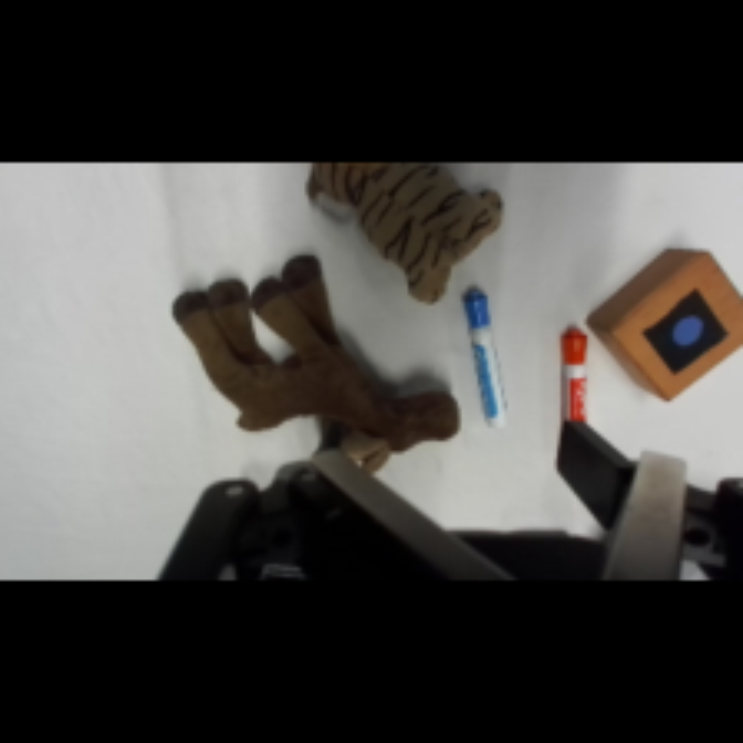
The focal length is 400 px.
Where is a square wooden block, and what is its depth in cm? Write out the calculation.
Pixel: (681, 316)
Edge pixels: (637, 275), (714, 367)
Apparent size = √((714 − 637)² + (367 − 275)²) = 120 px
Physical size ≈ 9.1 cm
Distance from the camera = focal length × physical size ÷ apparent size = 400 × 9.1 ÷ 120 = 30.3 cm
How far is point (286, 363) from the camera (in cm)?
31.7
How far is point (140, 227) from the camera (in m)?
0.316
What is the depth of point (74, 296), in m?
0.332
